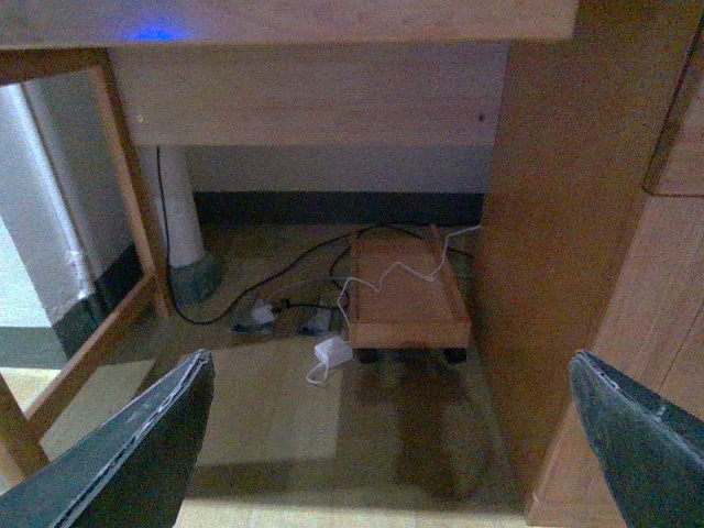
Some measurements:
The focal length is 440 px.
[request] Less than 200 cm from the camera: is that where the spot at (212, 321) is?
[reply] Yes
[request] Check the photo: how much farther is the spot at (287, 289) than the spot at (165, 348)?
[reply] 20.3 cm
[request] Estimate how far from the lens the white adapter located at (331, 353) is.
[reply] 96.2 cm
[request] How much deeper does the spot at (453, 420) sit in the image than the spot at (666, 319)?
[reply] 39.4 cm
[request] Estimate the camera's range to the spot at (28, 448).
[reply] 66.5 cm
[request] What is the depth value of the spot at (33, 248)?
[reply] 84.4 cm
